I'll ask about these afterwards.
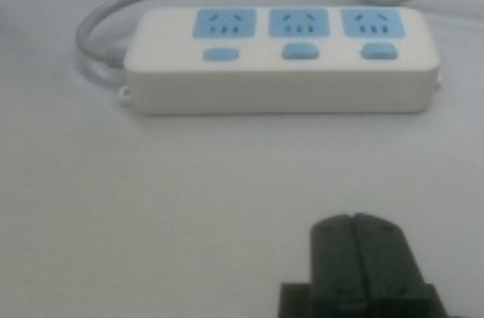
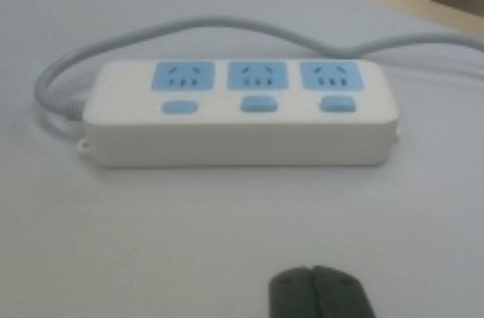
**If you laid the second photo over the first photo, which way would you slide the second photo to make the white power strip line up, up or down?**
up

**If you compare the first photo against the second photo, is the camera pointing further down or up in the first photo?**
down

